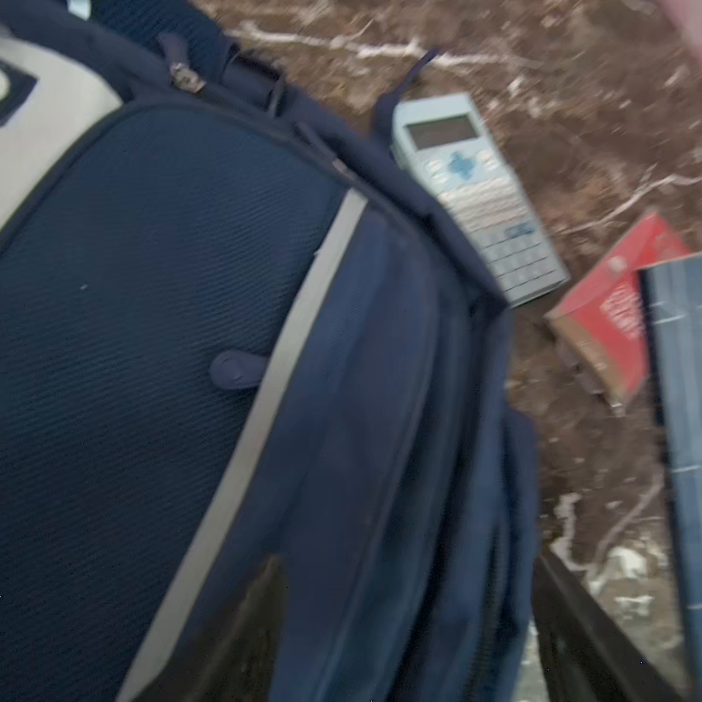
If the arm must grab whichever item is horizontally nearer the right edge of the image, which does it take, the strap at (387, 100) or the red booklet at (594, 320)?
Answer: The red booklet.
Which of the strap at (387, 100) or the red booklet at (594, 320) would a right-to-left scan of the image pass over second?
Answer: The strap.
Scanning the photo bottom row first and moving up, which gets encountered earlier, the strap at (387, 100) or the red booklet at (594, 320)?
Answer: The red booklet.
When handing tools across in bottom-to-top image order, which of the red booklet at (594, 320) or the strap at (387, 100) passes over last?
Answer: The strap.
